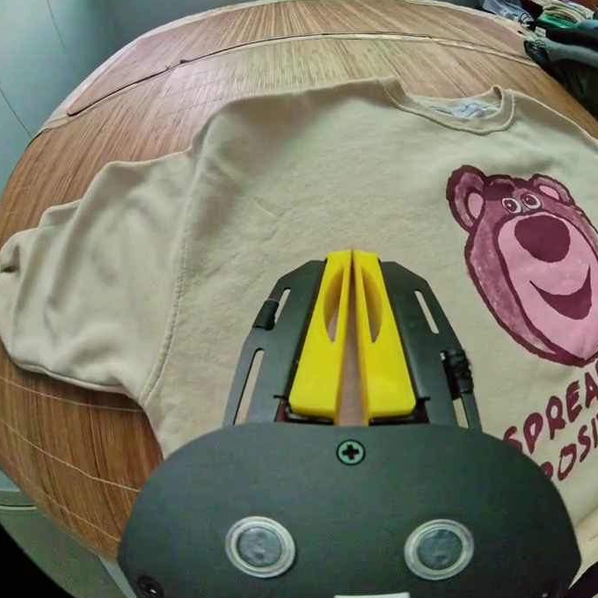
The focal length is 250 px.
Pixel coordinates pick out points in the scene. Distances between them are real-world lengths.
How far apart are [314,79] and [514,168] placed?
0.954 feet

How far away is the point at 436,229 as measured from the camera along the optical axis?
0.170m

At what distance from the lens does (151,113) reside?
0.291 metres

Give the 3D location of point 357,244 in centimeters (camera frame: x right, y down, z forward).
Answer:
(4.2, -4.0, 17.5)

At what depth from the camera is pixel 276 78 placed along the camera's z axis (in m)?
0.272

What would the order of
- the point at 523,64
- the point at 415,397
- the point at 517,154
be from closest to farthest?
the point at 415,397
the point at 517,154
the point at 523,64

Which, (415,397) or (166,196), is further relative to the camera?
(166,196)

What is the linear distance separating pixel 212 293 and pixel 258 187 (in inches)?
3.79

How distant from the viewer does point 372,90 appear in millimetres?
215

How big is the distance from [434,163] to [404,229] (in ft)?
0.291

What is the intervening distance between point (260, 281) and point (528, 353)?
20.9 centimetres

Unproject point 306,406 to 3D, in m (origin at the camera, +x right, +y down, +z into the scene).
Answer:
(0.001, 0.030, 0.067)

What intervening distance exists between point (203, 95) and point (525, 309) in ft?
1.556

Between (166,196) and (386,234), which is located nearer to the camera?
(386,234)

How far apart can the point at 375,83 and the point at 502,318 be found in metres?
0.289

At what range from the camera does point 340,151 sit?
0.667 ft

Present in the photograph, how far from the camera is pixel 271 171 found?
0.668 ft

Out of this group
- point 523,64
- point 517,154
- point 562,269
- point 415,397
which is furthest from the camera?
point 523,64

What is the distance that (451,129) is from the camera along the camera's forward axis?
198 millimetres

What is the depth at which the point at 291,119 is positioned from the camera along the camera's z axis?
0.213 metres

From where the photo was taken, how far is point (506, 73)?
24.1 centimetres

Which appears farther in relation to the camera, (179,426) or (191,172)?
(191,172)

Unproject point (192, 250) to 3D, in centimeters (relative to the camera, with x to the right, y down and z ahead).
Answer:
(-8.7, -3.6, 19.0)
